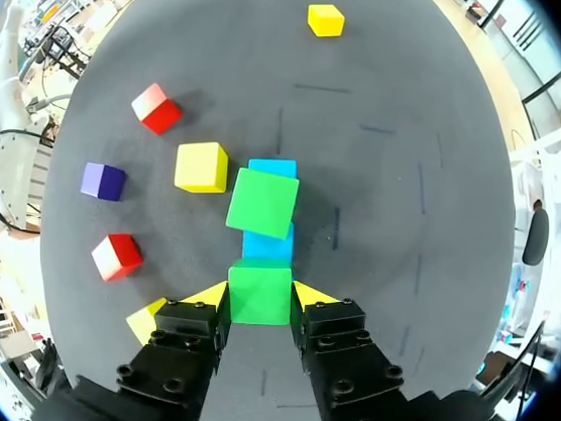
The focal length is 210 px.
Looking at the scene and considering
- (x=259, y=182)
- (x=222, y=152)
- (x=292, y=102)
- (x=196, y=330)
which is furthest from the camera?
(x=292, y=102)

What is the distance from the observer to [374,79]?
0.169 meters

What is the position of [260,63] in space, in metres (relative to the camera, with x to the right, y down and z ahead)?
(-0.017, -0.142, 0.170)

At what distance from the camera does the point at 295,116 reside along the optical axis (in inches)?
6.48

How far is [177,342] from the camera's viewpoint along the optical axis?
0.060 m

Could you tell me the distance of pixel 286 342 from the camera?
14.9 cm

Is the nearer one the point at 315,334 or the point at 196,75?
the point at 315,334

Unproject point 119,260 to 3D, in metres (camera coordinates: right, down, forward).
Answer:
(-0.121, 0.039, 0.125)

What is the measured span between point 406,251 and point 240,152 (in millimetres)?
160

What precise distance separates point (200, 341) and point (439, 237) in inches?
7.91

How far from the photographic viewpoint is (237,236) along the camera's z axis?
0.513ft

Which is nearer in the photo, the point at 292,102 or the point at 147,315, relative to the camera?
the point at 147,315

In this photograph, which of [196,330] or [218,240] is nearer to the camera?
[196,330]

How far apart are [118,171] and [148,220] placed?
0.057 meters

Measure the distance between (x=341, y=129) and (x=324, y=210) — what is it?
0.070m

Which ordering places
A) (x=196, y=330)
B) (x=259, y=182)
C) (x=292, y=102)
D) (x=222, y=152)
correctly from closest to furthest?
(x=196, y=330)
(x=259, y=182)
(x=222, y=152)
(x=292, y=102)

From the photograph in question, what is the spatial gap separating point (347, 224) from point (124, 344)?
0.829 feet

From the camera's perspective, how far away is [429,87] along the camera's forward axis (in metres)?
0.169

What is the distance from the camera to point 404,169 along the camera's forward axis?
161 mm

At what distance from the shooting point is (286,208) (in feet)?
0.328

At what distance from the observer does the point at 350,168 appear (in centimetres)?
16.1

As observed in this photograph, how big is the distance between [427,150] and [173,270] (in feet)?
0.826

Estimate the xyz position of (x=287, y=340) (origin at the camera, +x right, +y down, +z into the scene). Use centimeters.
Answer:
(0.7, 10.5, 14.9)
